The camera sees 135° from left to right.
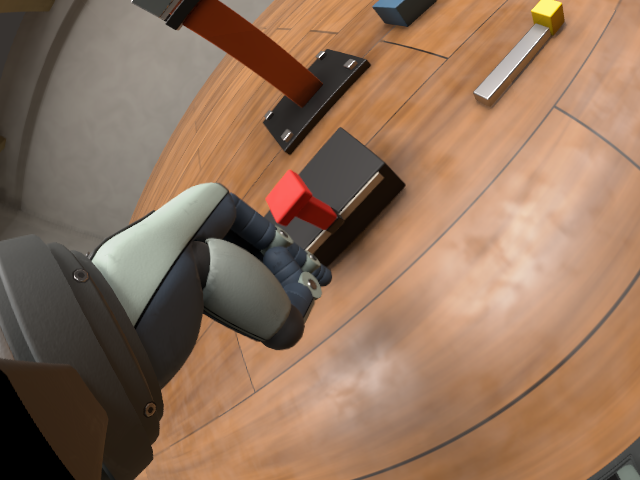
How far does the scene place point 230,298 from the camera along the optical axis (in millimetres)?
76

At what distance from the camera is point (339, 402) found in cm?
22.1

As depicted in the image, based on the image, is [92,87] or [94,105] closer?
[92,87]

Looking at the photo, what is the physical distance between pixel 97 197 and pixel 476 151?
4222 millimetres

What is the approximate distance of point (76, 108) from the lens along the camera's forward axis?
2003mm

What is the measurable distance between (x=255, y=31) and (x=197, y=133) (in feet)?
2.104

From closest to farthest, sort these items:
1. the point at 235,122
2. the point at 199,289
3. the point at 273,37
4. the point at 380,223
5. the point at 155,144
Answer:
the point at 199,289
the point at 380,223
the point at 235,122
the point at 273,37
the point at 155,144

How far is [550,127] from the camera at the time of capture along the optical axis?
0.157 metres

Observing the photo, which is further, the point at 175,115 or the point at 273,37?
the point at 175,115

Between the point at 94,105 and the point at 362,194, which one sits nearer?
the point at 362,194

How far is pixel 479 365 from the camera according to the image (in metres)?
0.158

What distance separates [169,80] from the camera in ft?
7.954

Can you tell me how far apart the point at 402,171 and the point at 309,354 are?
0.205m

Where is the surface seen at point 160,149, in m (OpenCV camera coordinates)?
(-2.050, -1.163, 2.944)

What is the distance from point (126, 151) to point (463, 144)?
374.9cm

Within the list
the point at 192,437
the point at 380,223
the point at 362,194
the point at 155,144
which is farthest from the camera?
the point at 155,144

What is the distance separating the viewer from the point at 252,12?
7.425ft

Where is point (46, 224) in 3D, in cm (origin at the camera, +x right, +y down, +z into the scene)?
(-400.8, -22.7, 252.9)

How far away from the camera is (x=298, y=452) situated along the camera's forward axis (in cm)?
22.9

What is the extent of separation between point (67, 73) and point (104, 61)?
50.1 centimetres

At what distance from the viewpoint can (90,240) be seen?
309.1cm

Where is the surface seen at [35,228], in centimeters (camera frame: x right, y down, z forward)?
(-403.8, -16.3, 232.7)

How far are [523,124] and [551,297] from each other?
5.77 inches
